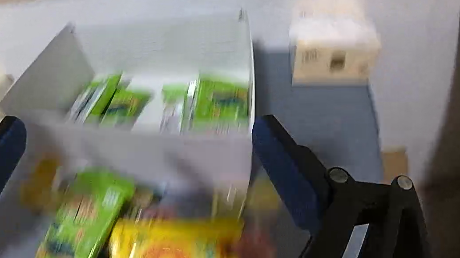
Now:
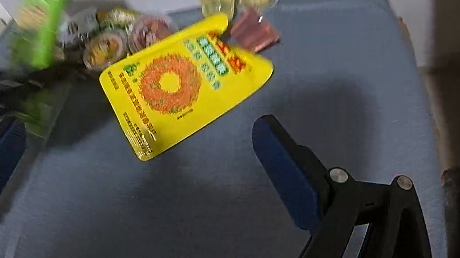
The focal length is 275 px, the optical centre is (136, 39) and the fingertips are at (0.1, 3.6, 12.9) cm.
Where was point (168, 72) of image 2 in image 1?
out of view
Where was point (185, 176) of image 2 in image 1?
out of view
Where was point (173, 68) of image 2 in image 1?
[172, 255]
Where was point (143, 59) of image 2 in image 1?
[149, 238]
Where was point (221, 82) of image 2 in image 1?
out of view
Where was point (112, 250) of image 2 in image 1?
out of view
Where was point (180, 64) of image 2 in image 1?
[179, 255]
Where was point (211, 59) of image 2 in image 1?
out of view
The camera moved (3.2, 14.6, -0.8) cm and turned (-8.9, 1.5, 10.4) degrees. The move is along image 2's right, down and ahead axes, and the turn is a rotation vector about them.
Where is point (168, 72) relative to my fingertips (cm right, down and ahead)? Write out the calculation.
Match in image 1: out of view, so can't triangulate
Estimated depth ≈ 21.7 cm
Right of the camera = (x - centre x) · depth / focal length = (168 - 136) · 21.7 / 275 = 2.5 cm
Down from the camera = (y - centre y) · depth / focal length = (72 - 39) · 21.7 / 275 = 2.6 cm
From the fingertips = (right, down, depth) - fingertips = (2.5, 2.6, 21.7) - (0.1, 3.6, 12.9) = (2.4, -1.0, 8.8) cm
Between the fingers? no
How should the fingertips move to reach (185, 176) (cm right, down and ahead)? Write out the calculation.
Match in image 1: out of view, so can't triangulate
Estimated depth ≈ 17.4 cm
Right of the camera ≈ 3.4 cm
Down from the camera ≈ 9.6 cm
From the fingertips = (right, down, depth) - fingertips = (3.4, 9.6, 17.4) - (0.1, 3.6, 12.9) = (3.3, 6.0, 4.5) cm
Between the fingers? no
